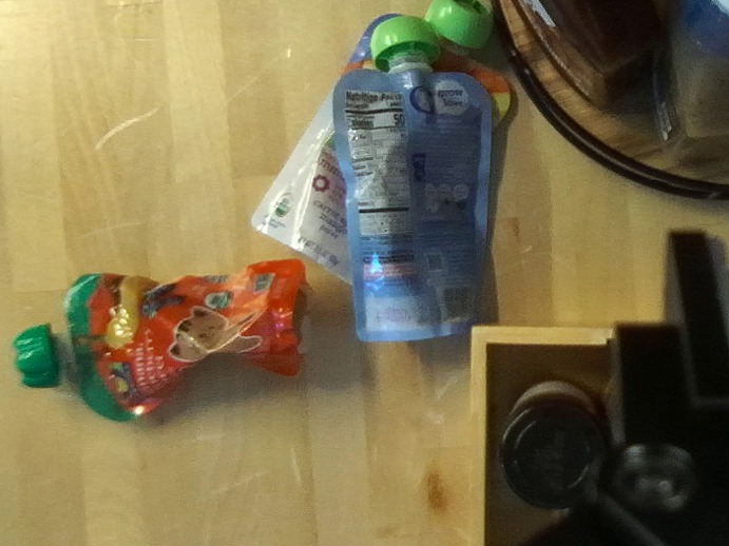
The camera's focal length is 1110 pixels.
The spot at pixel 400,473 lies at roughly 56.4 cm from the camera.
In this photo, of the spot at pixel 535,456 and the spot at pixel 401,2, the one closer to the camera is the spot at pixel 535,456.
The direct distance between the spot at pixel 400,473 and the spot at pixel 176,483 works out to 11.1 cm.
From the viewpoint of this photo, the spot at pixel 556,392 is 47.8 cm away.
